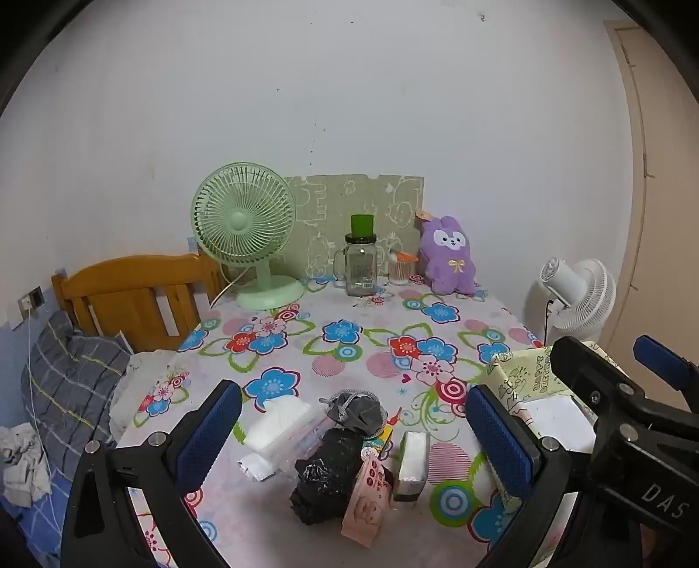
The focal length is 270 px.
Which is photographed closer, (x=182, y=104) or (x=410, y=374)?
(x=410, y=374)

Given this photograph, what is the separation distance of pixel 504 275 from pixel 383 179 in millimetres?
513

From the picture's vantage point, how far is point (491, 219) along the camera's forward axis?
2.363ft

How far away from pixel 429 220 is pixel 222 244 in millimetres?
524

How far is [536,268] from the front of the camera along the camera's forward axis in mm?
799

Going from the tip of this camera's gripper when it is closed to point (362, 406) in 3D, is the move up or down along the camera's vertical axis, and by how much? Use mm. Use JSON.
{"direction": "down", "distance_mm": 61}

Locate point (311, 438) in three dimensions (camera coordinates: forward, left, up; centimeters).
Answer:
(24.7, 4.1, -13.4)

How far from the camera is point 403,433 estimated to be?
0.973 ft

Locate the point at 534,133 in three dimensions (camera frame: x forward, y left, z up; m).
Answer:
(0.587, -0.593, 0.560)

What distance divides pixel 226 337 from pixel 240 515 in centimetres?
35.8

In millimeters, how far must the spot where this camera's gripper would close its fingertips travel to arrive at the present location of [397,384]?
267

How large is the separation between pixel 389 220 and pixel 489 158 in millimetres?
374

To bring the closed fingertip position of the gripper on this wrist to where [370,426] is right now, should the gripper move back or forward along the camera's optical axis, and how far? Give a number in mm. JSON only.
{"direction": "forward", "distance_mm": 101}

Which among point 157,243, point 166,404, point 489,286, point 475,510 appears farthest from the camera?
point 489,286

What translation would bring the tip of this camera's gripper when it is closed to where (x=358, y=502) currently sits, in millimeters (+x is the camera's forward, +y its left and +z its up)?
(62, -6, -139)

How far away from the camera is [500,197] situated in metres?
0.689

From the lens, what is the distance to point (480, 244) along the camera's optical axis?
754 mm

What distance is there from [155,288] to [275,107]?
2.213ft

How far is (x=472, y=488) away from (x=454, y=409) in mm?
123

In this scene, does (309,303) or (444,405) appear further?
(309,303)

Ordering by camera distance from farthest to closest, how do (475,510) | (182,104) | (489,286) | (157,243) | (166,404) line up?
(489,286)
(157,243)
(182,104)
(166,404)
(475,510)

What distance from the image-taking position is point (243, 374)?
0.395 meters

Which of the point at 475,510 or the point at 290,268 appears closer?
the point at 475,510

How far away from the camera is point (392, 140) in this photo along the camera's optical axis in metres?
0.614

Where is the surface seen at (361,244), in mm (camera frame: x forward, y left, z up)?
(593, -21, 138)

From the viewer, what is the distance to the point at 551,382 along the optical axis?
0.282m

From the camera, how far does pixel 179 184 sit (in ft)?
1.995
